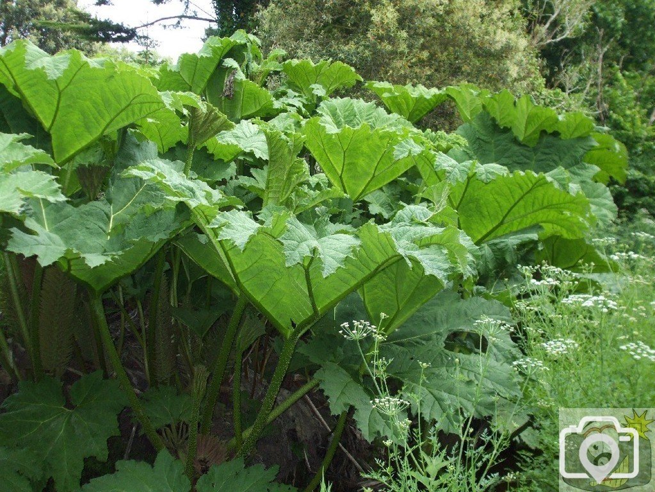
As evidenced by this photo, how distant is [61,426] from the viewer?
152 centimetres

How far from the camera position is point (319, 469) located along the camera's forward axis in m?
1.91

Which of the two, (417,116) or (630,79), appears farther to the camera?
(630,79)

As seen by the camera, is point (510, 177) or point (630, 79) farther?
point (630, 79)

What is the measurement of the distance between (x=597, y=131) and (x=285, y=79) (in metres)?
1.69

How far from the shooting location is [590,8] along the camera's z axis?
15.6m

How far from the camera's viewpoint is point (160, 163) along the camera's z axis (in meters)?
1.44

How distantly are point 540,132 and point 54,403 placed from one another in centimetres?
236

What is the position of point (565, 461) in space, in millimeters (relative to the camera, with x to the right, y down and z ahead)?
(566, 513, 1342)

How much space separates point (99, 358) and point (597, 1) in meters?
17.3

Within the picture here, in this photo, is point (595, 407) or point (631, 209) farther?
point (631, 209)

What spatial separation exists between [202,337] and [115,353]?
292mm

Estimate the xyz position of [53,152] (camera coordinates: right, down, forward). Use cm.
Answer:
(-81, -28, 167)

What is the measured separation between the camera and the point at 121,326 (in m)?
1.92

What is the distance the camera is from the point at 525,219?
2207 millimetres

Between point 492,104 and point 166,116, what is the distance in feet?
5.16

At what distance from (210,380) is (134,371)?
37 cm

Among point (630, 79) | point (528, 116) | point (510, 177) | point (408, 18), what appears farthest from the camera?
point (630, 79)

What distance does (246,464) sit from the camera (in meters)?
1.77

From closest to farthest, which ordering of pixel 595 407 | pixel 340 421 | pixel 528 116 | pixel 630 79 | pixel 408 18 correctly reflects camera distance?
pixel 595 407 < pixel 340 421 < pixel 528 116 < pixel 408 18 < pixel 630 79

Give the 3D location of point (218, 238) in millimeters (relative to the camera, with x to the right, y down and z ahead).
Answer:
(-241, -16, 1246)

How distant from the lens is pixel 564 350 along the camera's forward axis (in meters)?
1.42

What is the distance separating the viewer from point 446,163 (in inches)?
79.4
